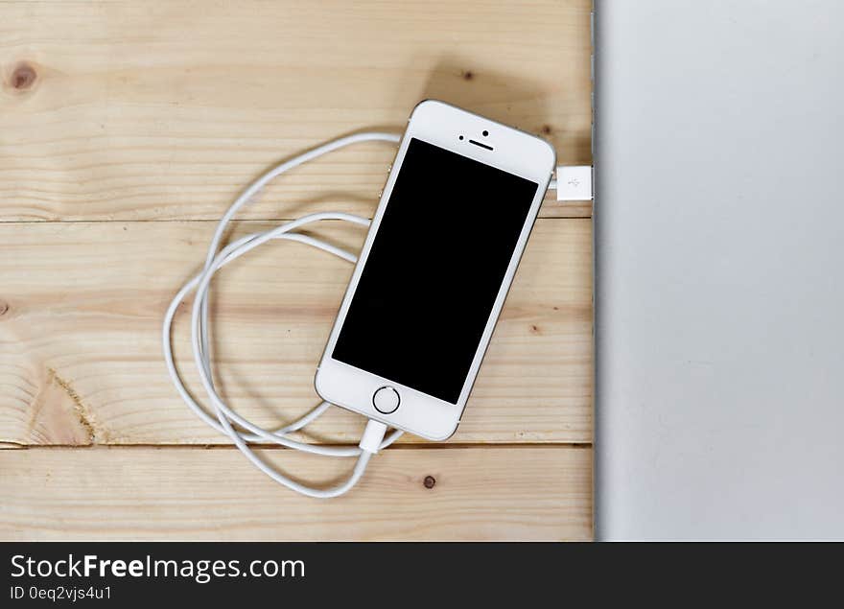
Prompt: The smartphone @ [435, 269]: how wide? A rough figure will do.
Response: 6 centimetres

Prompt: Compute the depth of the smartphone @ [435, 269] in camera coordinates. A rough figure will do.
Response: 44 centimetres

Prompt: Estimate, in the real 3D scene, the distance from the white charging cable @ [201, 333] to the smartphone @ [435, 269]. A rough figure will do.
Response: 10 centimetres

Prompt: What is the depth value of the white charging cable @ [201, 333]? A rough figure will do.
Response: 46 centimetres

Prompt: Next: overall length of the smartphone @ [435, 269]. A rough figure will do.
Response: 12 centimetres

